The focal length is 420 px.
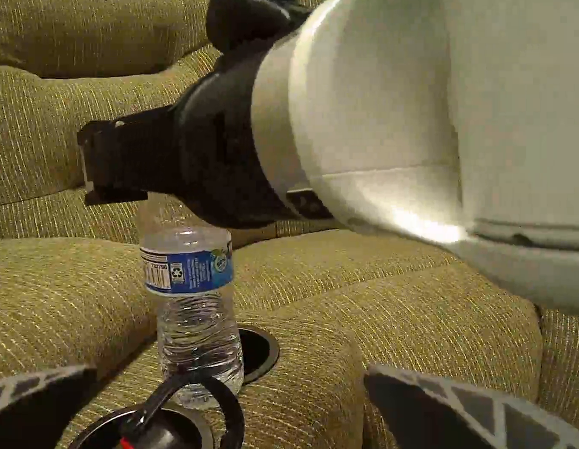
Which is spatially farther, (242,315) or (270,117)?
(242,315)

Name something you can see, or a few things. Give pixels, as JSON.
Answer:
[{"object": "clear water bottle", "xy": [190, 311]}]

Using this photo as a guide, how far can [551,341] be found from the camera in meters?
0.579

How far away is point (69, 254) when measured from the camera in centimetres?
40.2

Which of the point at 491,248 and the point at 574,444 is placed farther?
the point at 491,248

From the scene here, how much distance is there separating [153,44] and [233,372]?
0.754 m

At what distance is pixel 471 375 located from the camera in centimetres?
51.8

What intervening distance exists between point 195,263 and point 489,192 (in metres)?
0.206

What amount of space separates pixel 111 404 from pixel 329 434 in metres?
0.177

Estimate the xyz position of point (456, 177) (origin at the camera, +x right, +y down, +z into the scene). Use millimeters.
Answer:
(47, -14, 121)

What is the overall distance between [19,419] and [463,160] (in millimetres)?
114

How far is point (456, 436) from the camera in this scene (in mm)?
78

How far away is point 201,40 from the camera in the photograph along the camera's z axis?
89.9 centimetres

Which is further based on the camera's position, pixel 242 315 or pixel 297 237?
pixel 297 237

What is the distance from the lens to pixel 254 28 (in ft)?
0.568

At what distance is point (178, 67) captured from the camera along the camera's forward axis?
0.871m

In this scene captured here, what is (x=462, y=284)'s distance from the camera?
64.3 centimetres

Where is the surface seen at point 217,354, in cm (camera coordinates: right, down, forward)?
(-5.0, 9.4, 29.2)
